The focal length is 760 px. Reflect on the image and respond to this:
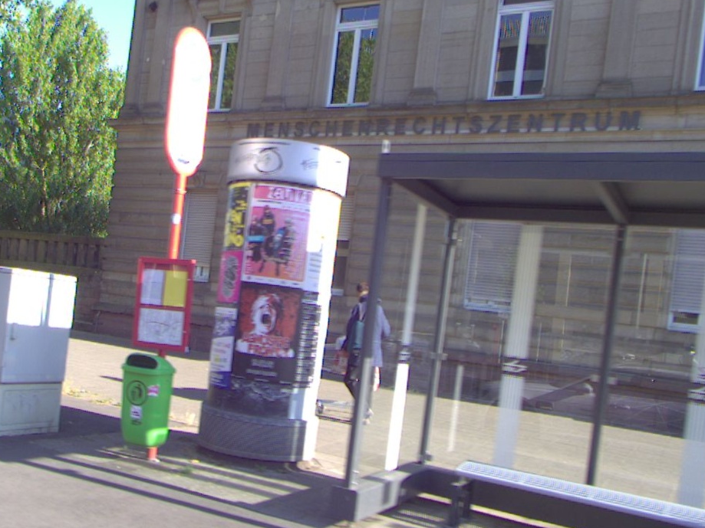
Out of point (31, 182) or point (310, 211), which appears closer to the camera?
point (310, 211)

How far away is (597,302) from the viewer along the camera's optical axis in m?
13.7

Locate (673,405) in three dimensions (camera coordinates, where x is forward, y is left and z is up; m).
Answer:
(12.98, -5.14, -2.24)

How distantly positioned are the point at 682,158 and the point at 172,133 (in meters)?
3.72

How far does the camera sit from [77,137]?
36294 mm

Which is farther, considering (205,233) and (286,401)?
(205,233)

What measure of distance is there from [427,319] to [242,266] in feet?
28.2

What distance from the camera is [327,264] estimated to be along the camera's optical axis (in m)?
6.95

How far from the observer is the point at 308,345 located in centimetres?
675

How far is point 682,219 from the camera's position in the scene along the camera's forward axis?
19.2ft

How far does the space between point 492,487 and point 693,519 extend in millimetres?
1431

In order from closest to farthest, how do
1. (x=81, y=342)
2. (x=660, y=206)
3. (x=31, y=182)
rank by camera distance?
(x=660, y=206), (x=81, y=342), (x=31, y=182)

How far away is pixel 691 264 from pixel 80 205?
95.4 ft

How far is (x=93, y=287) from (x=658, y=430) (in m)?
13.0

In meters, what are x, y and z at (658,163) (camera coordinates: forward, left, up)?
(4.42, -1.63, 0.51)

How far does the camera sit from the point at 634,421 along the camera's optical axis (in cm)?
1320

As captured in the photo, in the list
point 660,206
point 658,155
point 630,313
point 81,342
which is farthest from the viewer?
point 81,342

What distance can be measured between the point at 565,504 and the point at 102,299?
49.2 ft

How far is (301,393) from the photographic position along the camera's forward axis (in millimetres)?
6741

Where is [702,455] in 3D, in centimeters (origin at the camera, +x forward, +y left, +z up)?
(563, -243, -131)

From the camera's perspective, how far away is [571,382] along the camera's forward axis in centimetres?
1372

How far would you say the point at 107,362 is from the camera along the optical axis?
43.0 feet

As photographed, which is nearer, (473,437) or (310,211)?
(310,211)
